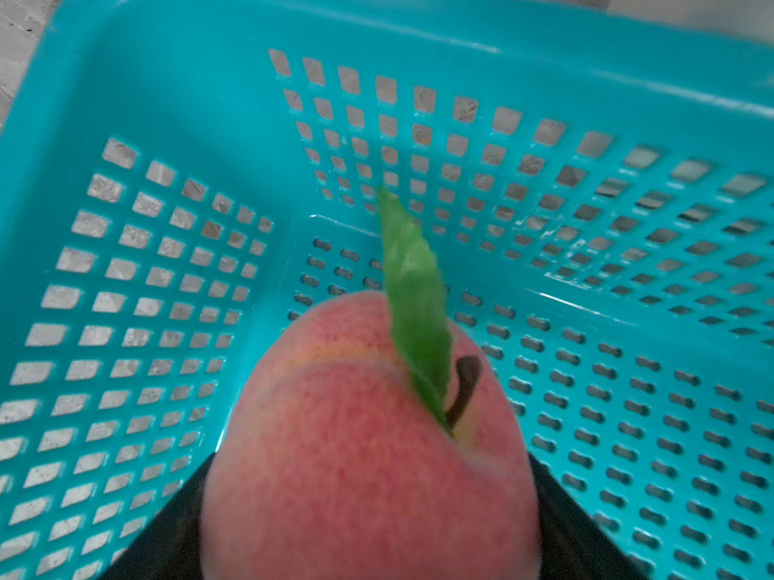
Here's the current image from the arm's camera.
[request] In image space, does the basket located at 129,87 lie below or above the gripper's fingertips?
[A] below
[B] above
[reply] [B] above
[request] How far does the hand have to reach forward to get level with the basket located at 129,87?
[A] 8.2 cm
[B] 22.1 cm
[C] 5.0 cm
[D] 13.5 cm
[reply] [C] 5.0 cm
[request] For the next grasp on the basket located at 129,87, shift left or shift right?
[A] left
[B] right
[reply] [A] left
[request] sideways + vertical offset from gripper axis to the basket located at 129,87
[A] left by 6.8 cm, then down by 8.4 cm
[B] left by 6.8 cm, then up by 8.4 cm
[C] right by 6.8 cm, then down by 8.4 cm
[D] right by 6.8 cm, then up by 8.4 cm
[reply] [B] left by 6.8 cm, then up by 8.4 cm
